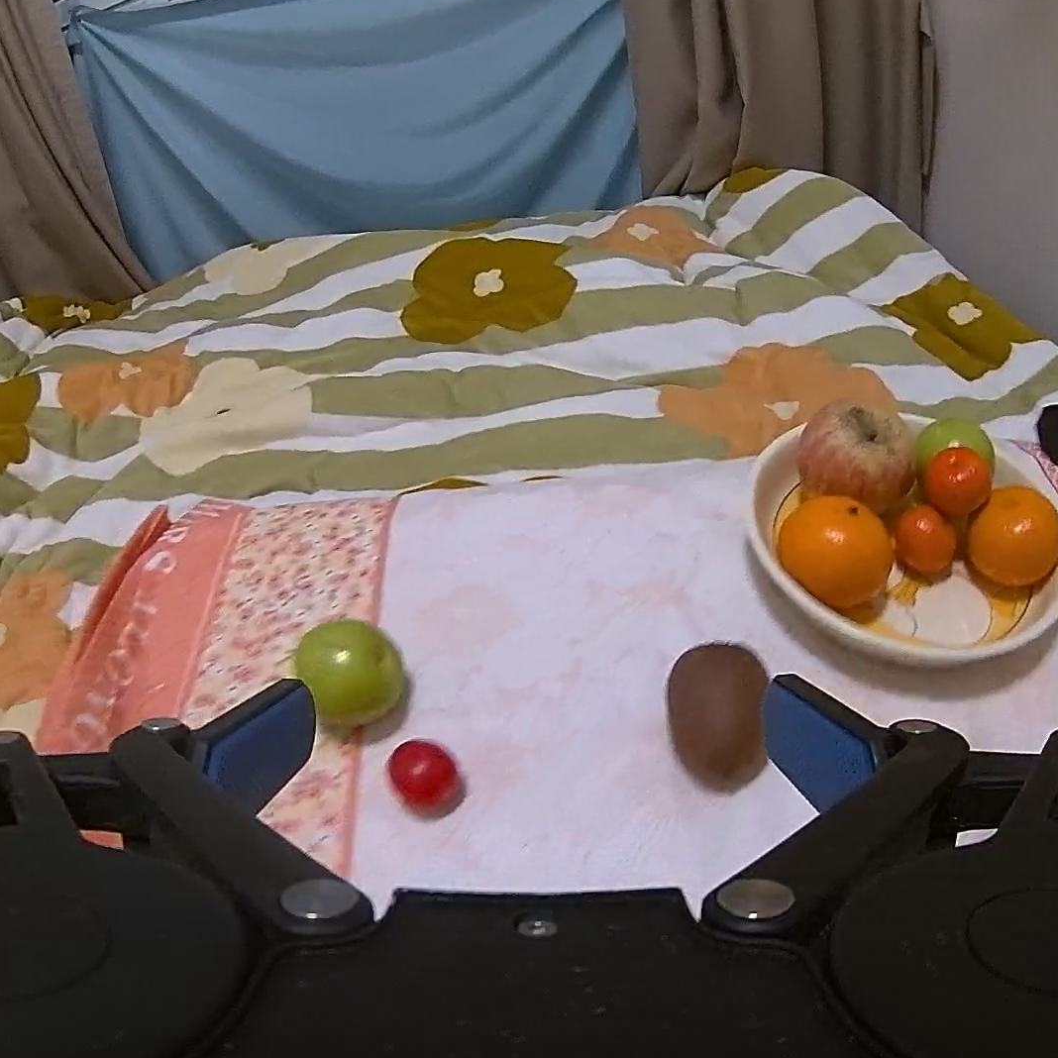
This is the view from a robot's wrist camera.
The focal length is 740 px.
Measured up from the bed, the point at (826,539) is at 5.0 cm.
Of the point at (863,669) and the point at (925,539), the point at (863,669) is lower.
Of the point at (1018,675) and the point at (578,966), the point at (1018,675) is lower.
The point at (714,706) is 3.0 cm above the bed.
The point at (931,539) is 3.2 cm above the bed.
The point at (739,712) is 3.0 cm above the bed.
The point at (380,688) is 2.6 cm above the bed.
